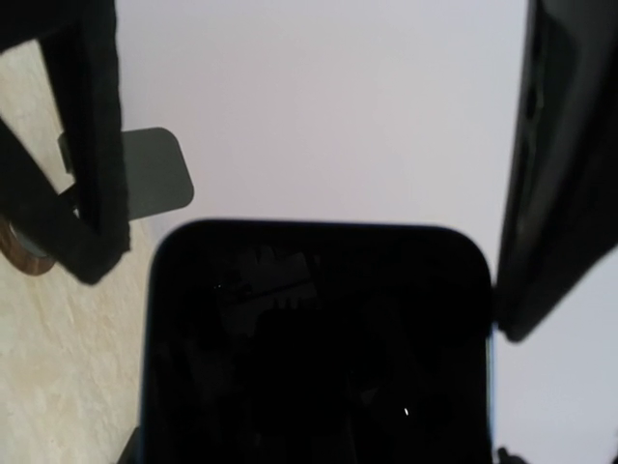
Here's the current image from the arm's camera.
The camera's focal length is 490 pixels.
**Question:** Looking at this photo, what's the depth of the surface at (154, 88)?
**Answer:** 0.683 m

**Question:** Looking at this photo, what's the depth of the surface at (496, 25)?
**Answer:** 0.698 m

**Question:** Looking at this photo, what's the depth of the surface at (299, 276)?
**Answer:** 0.095 m

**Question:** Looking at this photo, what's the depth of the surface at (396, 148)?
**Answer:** 0.700 m

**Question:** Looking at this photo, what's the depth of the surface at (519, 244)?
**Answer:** 0.078 m

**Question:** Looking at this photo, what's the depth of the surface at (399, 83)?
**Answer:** 0.697 m

